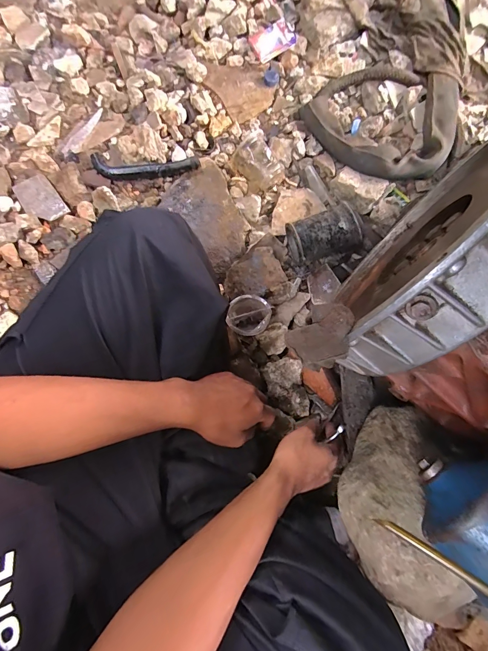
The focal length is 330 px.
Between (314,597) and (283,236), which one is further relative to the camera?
(283,236)

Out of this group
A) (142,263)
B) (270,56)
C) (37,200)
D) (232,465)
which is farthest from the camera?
(270,56)

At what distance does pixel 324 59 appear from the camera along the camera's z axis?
717mm

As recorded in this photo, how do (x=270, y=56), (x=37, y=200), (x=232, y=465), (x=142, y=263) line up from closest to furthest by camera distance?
1. (x=142, y=263)
2. (x=232, y=465)
3. (x=37, y=200)
4. (x=270, y=56)

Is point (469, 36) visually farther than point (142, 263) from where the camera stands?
Yes

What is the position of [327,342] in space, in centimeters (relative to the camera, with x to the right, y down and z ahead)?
(8.0, 1.7, 31.8)

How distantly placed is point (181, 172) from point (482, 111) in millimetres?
656

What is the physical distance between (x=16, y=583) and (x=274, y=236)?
0.580 meters

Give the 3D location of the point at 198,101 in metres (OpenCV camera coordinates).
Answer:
(-0.098, -0.481, 0.712)

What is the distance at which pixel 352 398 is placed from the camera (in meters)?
0.521

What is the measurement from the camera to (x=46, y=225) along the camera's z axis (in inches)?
25.40

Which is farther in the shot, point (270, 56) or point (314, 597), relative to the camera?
point (270, 56)

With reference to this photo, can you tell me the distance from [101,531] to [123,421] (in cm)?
12.9

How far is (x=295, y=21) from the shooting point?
72.3 centimetres

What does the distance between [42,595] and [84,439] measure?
13.4 centimetres

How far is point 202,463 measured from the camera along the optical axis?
1.425ft

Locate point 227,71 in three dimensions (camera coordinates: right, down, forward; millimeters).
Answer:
(-37, -561, 733)

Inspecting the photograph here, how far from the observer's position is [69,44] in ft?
2.260

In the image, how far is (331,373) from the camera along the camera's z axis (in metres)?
0.579

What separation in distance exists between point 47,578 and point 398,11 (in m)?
1.102

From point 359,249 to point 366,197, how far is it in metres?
0.098

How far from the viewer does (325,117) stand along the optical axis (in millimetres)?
682

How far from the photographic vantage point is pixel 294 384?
0.582 meters
